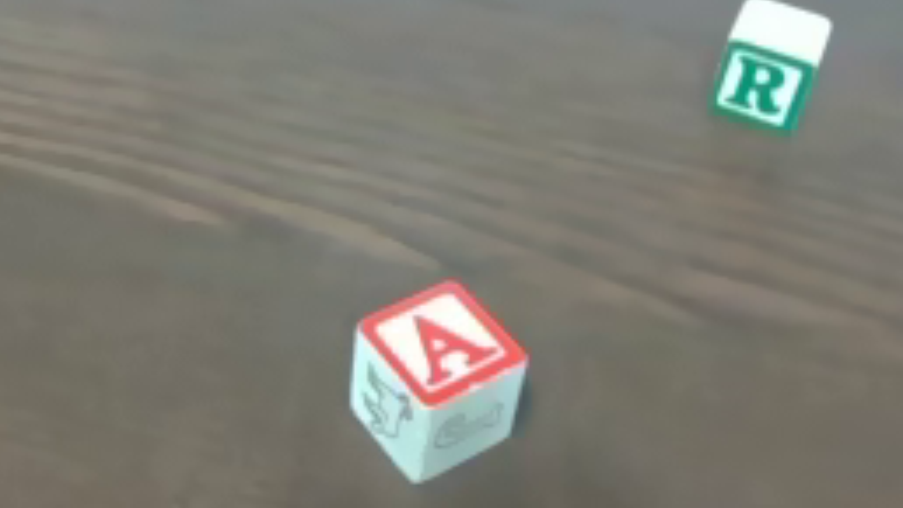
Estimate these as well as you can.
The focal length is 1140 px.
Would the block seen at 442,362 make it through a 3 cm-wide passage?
No

